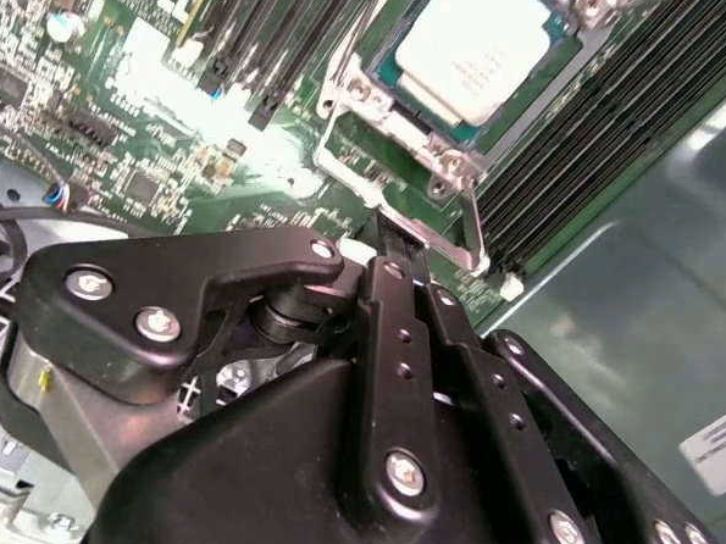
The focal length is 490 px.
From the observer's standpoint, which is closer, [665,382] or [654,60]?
[665,382]

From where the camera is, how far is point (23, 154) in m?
0.193

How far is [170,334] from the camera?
0.234 feet

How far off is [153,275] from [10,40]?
6.12 inches

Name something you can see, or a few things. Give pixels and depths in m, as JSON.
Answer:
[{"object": "cpu", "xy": [481, 50], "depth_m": 0.169}]

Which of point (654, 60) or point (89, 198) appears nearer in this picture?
point (654, 60)

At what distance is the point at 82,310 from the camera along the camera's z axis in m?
0.066

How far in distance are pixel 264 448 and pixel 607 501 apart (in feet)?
0.229

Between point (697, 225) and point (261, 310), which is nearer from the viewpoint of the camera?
point (261, 310)

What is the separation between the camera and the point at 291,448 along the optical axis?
2.71 inches

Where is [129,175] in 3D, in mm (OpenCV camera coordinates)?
(-97, -41, 199)

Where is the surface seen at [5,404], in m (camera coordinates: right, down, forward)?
(-0.061, 0.022, 0.080)

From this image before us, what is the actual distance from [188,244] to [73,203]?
0.425 ft

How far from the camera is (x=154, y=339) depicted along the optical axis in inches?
2.71

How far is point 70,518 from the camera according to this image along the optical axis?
18.3 cm

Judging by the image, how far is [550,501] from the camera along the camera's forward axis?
2.85 inches

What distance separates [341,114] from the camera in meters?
0.186

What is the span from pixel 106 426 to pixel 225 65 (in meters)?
0.137
